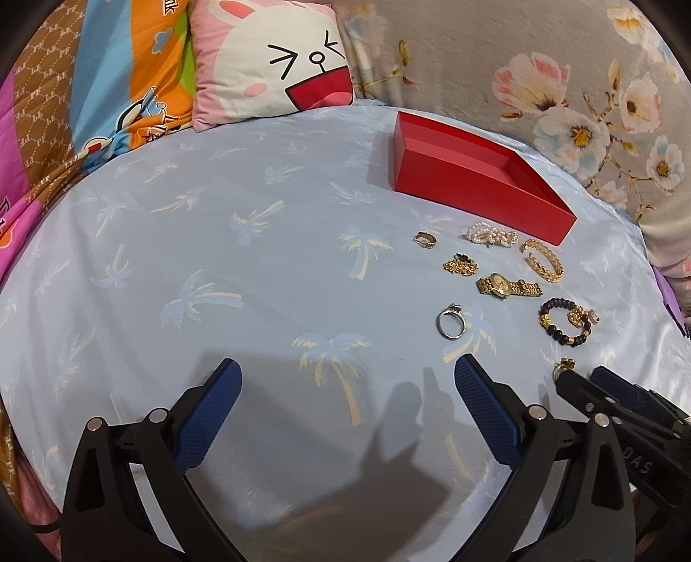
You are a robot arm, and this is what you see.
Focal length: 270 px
> How far away from the viewer does the spot at (x=236, y=443) sit? Roughly is fine.
4 inches
> How far off is the spot at (x=465, y=215) from whoever took this picture?
[A] 5 inches
[B] 10 inches
[C] 1 inch
[D] 3 inches
B
> How far away from the viewer does the spot at (x=353, y=171) sit?
[A] 87 inches
[B] 22 inches
[C] 11 inches
[D] 44 inches
C
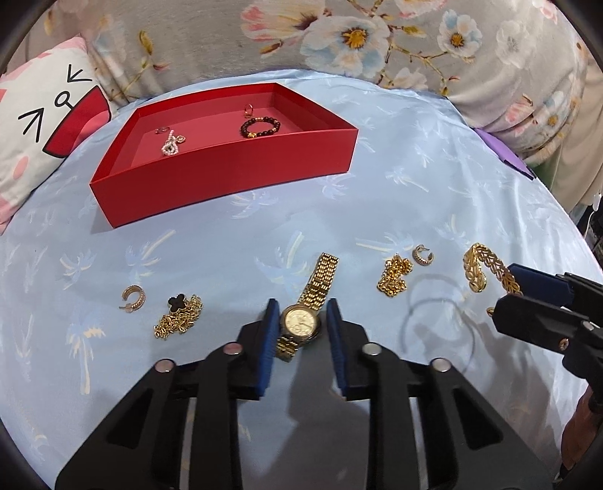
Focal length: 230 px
> How far away from the viewer does the spot at (x=404, y=353) sit?
[A] 3 inches
[B] 8 inches
[C] 1 inch
[D] 5 inches
D
> How far off is the spot at (x=214, y=242) from whoever took this picture?
[A] 3 inches
[B] 12 inches
[C] 25 inches
[D] 6 inches
D
> How far away from the viewer does the spot at (x=255, y=132) sit?
[A] 11 inches
[B] 6 inches
[C] 3 inches
[D] 21 inches
A
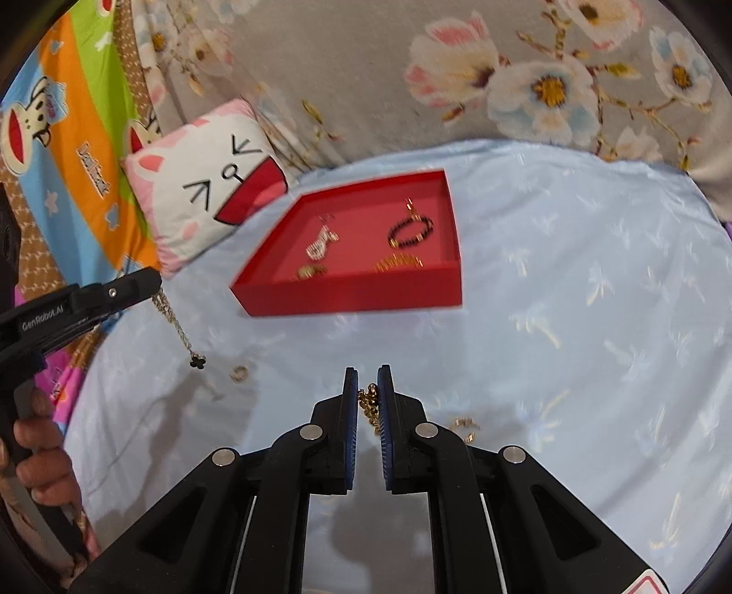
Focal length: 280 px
> How far away from the viewer does the spot at (x=580, y=360) sit?
[A] 7 inches
[B] 3 inches
A
> How far off is the spot at (x=398, y=341) from whoever took this picture?
[A] 6 inches
[B] 10 inches
B
> How far away from the viewer does the spot at (x=373, y=262) sit?
[A] 8 inches
[B] 13 inches
B
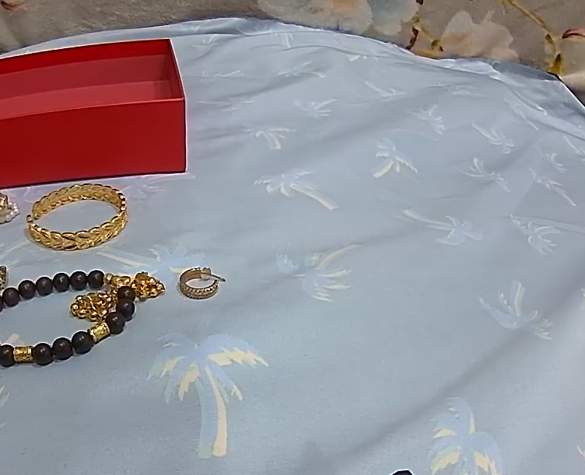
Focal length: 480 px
> How far away from the viewer does the spot at (x=95, y=69) sit?
[A] 35 inches
[B] 10 inches
[C] 5 inches
[D] 18 inches
D
> How far off is the spot at (x=0, y=110) from whoever took this picture?
[A] 47 inches
[B] 28 inches
[C] 79 inches
[D] 16 inches
D
> How far away from the viewer does the spot at (x=69, y=193) sit?
[A] 5 inches
[B] 10 inches
B
